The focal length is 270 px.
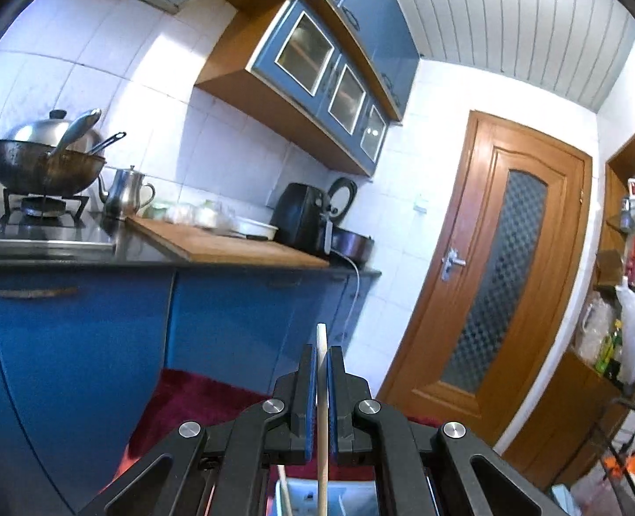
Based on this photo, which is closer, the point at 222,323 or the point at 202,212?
the point at 222,323

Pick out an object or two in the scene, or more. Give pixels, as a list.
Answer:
- light blue utensil box [330,509]
- thin wooden chopstick [322,443]
- wire rack [629,456]

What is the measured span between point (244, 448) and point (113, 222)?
778 mm

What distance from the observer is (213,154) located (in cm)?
99.9

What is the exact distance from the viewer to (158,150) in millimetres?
788

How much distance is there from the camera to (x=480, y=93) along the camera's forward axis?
1.282 metres

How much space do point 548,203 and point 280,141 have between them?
59.37 inches

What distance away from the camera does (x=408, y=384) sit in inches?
55.22

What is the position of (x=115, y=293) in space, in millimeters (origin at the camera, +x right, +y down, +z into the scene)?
(-347, 51, 368)

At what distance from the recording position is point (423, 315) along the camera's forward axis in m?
1.398

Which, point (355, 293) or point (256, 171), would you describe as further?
point (355, 293)

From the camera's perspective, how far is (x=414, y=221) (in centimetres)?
148.2

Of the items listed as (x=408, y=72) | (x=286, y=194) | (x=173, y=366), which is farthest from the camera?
(x=408, y=72)

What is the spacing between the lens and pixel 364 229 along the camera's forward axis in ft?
5.329

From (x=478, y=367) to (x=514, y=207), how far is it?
3.028 ft

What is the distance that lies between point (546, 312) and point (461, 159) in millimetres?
993

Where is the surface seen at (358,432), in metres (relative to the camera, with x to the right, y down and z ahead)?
(0.012, 0.050, 0.065)

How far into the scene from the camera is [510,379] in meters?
1.123
